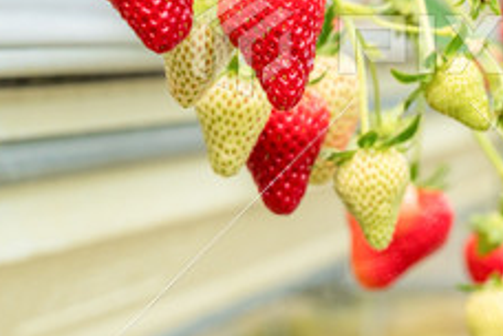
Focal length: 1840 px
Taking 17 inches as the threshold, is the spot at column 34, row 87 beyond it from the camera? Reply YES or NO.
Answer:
YES
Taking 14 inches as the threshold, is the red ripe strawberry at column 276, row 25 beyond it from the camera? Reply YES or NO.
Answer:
YES
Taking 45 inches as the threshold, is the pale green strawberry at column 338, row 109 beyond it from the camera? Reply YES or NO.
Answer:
NO
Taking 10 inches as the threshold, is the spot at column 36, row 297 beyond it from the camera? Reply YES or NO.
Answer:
YES
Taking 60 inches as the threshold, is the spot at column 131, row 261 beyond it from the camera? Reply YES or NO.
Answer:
NO
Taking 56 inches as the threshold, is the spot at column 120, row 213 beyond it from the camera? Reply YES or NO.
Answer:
NO
